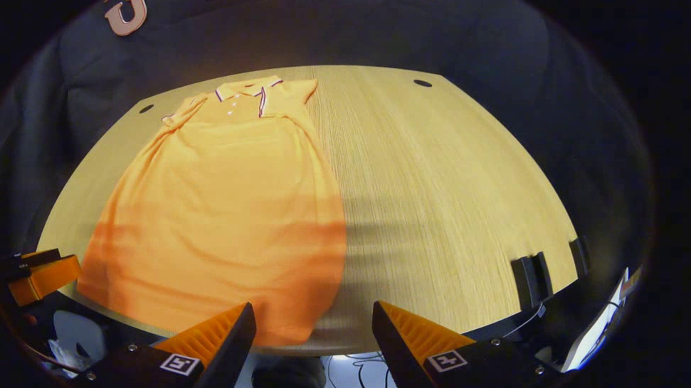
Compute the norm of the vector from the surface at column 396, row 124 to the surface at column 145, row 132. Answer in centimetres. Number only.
53.0
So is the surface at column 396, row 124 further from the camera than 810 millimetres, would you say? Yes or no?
No
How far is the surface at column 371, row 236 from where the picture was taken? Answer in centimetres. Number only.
22.3
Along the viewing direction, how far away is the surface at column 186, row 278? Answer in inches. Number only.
6.7
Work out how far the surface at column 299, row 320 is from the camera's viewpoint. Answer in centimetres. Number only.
16.1
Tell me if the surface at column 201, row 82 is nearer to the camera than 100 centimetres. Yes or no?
Yes
